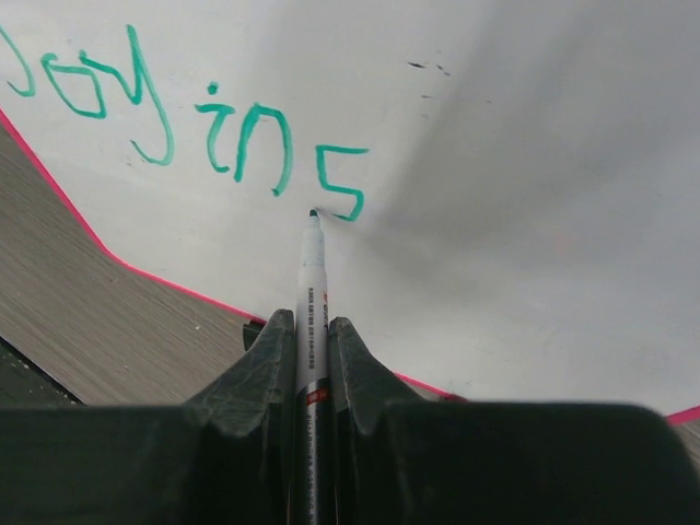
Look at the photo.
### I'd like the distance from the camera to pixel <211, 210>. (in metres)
0.225 m

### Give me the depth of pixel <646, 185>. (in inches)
5.2 in

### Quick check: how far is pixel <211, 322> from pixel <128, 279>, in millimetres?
77 mm

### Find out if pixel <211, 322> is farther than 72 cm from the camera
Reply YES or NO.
NO

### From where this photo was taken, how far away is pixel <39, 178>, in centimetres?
36.6 cm

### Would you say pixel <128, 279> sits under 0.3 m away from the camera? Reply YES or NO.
NO

